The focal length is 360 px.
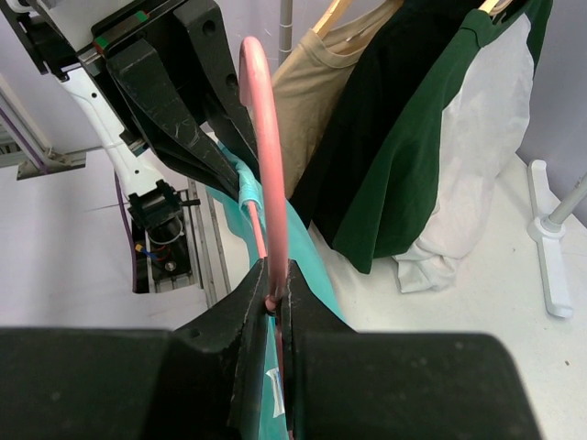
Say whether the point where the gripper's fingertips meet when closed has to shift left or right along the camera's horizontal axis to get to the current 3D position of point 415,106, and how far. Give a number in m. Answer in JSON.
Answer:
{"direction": "right", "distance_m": 0.146}

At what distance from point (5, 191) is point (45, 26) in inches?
20.06

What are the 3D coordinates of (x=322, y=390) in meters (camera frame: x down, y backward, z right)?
(0.014, -0.030, 0.002)

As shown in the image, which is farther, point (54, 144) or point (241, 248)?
point (54, 144)

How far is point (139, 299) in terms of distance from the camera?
0.628 meters

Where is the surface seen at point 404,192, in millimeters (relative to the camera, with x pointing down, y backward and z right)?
(-44, -482, 148)

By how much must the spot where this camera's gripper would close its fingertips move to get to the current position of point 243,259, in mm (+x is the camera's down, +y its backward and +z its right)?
(48, -523, -88)

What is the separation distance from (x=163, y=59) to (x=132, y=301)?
1.754ft

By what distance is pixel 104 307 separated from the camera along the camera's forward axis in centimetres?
61.8

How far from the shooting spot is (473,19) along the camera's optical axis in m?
0.395

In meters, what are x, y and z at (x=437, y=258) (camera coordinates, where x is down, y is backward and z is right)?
(0.057, -0.609, 0.245)

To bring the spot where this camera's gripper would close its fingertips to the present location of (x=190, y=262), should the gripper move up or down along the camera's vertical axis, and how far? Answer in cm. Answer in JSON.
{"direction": "down", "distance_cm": 5.3}

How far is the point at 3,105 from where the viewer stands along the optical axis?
2.267ft

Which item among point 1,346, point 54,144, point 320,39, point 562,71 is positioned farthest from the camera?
point 54,144

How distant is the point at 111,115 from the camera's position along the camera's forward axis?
0.501m

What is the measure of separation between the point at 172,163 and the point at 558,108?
2.659 ft

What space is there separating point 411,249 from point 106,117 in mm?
498

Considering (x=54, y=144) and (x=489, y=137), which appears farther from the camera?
(x=54, y=144)

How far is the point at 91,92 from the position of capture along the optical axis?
0.479 meters

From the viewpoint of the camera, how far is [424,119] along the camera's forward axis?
0.412 m

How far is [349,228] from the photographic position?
1.827ft

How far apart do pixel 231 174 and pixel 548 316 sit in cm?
62.7

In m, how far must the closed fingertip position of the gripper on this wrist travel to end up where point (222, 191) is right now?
0.104

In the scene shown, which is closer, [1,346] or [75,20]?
[1,346]

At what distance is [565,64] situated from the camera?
2.258ft

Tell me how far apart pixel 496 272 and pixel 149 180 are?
2.047ft

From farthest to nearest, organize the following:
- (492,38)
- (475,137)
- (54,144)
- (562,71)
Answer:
(54,144), (562,71), (475,137), (492,38)
